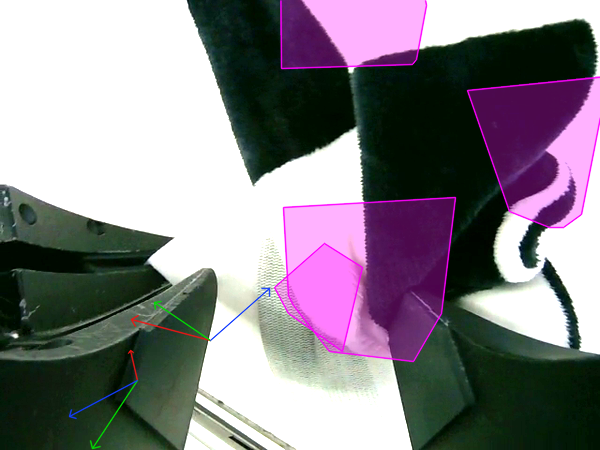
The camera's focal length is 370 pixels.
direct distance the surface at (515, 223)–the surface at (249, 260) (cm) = 9.8
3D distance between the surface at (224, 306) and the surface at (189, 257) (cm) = 2.7
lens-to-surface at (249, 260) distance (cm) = 15.5
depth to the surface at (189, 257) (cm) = 16.6
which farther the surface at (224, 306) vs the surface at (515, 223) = surface at (224, 306)
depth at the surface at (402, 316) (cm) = 11.4
